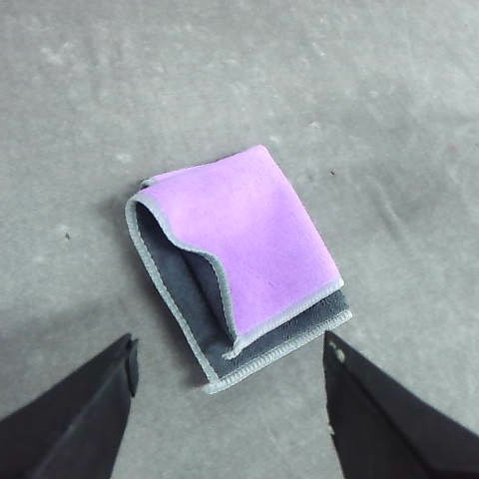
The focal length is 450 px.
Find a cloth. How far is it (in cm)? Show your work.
Pixel: (240, 255)
Endpoints: (190, 166), (284, 355)
Size in the image = sqrt((284 - 190)^2 + (355 - 166)^2) = 211 px
True size ≈ 13.5 cm
Distance = focal length * true size / size in the image = 450 * 13.5 / 211 = 28.8 cm
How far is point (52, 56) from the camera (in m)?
0.325
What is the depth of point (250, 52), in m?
0.405
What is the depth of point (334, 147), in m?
0.391
